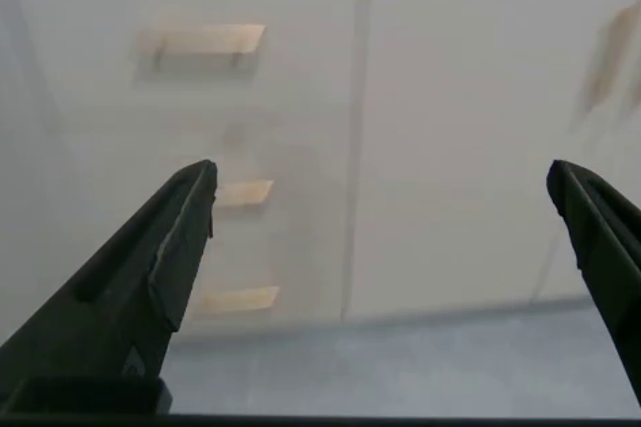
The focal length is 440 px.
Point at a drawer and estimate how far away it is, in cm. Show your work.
Location: (252, 114)
Endpoints: (55, 132), (346, 145)
Span in the image = √((346 − 55)² + (145 − 132)²) = 291 px
Actual span ≈ 39.5 cm
Distance from the camera = focal length × actual span ÷ span in the image = 440 × 39.5 ÷ 291 = 59.7 cm
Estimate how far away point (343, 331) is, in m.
0.975
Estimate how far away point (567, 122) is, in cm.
73.5
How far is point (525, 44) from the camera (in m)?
0.636
